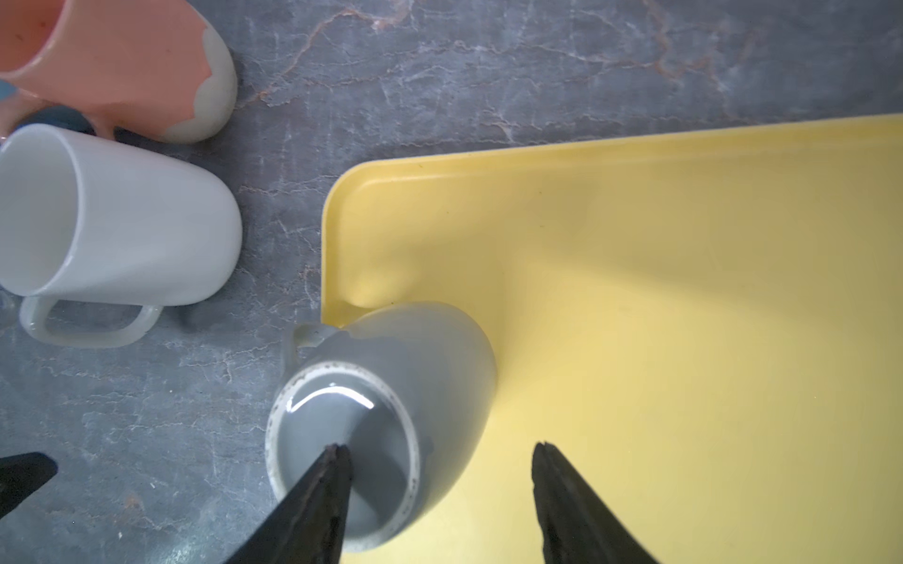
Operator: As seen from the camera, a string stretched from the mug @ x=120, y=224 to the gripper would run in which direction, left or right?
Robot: right
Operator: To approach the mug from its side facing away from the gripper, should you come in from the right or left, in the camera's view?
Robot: left
